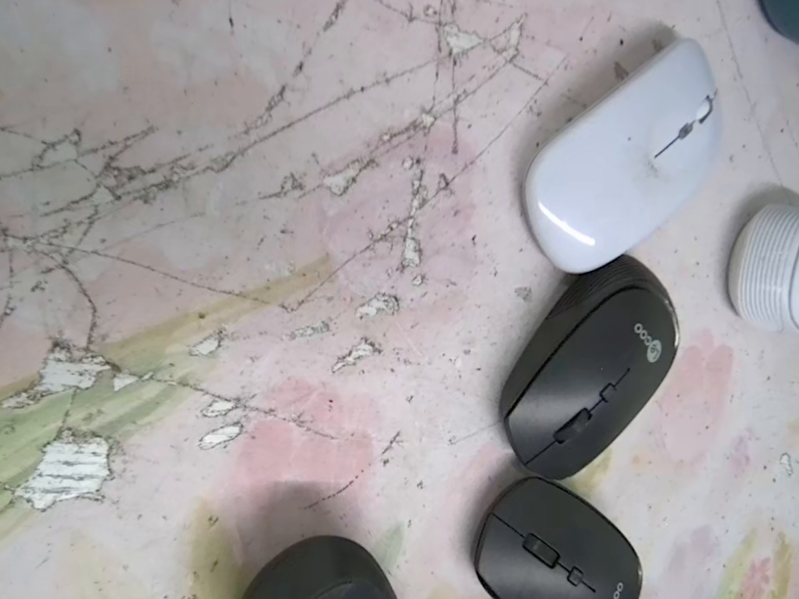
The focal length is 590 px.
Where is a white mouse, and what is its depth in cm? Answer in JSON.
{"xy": [625, 166], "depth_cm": 23.2}
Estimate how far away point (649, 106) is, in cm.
23.3
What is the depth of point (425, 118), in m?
0.219
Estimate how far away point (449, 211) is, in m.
0.230
